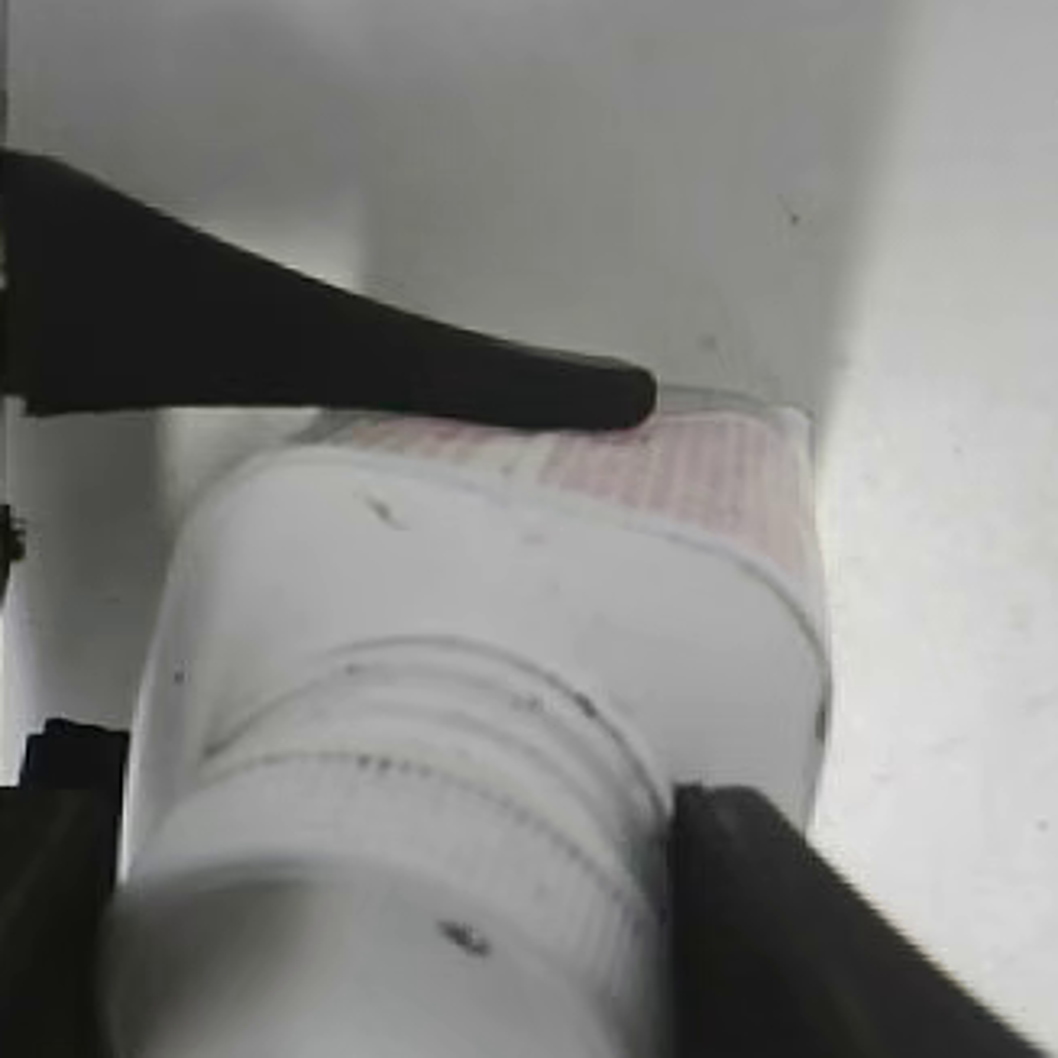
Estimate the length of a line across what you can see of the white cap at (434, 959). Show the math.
Real size ≈ 3.6 cm
Opposite edges: (105, 959), (661, 959)
Apparent size = 661 - 105 = 556 px
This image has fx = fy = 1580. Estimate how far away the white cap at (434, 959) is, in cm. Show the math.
Depth = focal length · real size / apparent size = 1580 · 3.6 / 556 = 10.2 cm
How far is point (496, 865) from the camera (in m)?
0.099
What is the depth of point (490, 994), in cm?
9.9
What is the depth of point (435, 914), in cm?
9.7
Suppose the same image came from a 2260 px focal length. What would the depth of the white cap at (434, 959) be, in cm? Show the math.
Depth = focal length · real size / apparent size = 2260 · 3.6 / 556 = 14.6 cm
